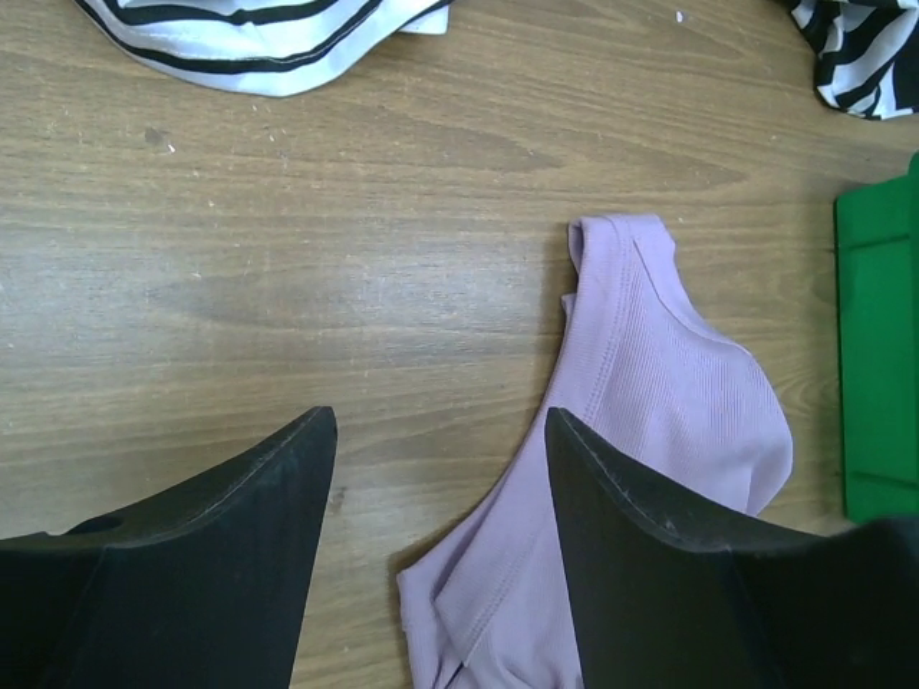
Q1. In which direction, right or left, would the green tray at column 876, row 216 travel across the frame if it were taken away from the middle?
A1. right

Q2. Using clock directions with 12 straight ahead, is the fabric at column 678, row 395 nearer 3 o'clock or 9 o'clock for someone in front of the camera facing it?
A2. 9 o'clock

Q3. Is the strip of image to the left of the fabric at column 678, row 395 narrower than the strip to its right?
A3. no

